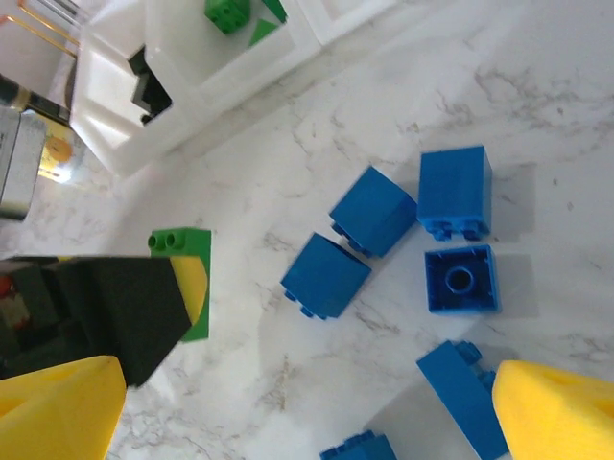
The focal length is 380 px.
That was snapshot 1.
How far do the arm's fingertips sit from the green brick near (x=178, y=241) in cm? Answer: roughly 14.1 cm
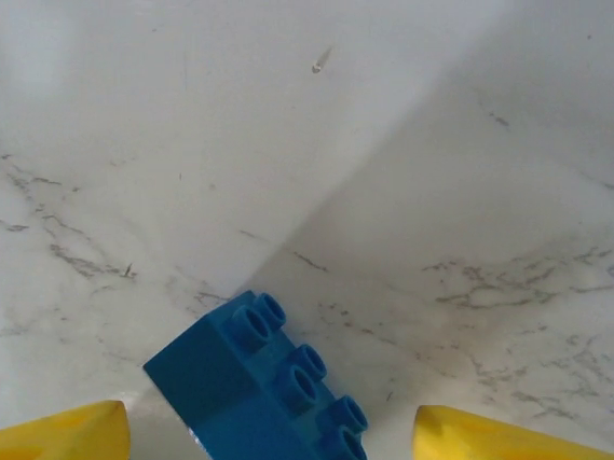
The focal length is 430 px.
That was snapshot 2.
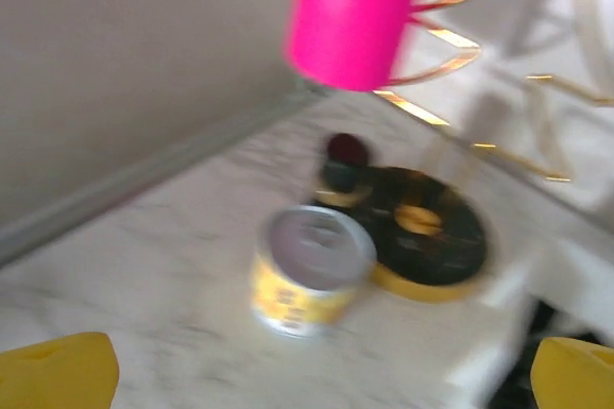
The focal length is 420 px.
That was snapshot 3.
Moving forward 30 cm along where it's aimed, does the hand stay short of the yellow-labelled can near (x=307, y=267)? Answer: nope
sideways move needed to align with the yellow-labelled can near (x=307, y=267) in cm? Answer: left: 1.2 cm
